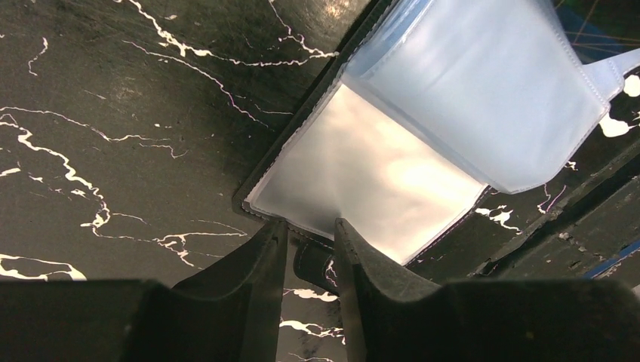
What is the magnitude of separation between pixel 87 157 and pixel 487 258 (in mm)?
214

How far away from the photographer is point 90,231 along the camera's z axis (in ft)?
0.460

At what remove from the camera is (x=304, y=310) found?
20.3 centimetres

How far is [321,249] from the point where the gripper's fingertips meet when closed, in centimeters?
2.4

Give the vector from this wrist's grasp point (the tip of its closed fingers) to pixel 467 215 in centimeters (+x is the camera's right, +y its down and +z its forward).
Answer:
(8.2, -0.1, 2.0)

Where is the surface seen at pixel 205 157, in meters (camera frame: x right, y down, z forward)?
(-0.042, -0.010, 0.127)

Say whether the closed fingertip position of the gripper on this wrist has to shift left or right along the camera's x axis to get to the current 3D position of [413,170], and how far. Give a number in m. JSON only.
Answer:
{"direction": "right", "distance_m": 0.045}

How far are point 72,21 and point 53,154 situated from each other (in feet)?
0.163

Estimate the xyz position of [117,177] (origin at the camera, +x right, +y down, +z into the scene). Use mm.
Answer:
(-77, -3, 126)

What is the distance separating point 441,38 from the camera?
4.16 inches

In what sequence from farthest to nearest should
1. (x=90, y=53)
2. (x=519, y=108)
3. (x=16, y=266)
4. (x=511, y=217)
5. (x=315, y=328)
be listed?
1. (x=315, y=328)
2. (x=511, y=217)
3. (x=16, y=266)
4. (x=519, y=108)
5. (x=90, y=53)

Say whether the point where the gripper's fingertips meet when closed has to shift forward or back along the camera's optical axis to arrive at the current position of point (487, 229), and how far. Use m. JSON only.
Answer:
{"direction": "forward", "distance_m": 0.032}

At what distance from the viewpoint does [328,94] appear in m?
0.118

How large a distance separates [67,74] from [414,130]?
12.0 cm

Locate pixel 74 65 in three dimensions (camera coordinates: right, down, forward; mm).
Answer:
(-74, -37, 100)

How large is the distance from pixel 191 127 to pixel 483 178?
0.127 m

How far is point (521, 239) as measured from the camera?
0.205 meters

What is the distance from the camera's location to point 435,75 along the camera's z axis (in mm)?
113

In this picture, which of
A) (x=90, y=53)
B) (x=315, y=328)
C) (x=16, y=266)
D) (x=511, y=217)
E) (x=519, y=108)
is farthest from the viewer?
(x=315, y=328)

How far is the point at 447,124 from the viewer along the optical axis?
126mm

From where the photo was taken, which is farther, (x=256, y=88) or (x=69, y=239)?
(x=69, y=239)

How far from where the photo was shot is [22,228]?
13.4cm

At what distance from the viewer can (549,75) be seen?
0.119 metres

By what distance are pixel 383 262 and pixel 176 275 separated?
4.72 inches

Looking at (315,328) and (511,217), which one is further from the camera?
(315,328)

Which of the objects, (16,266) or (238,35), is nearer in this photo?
(238,35)

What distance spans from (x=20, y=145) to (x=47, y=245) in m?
0.051
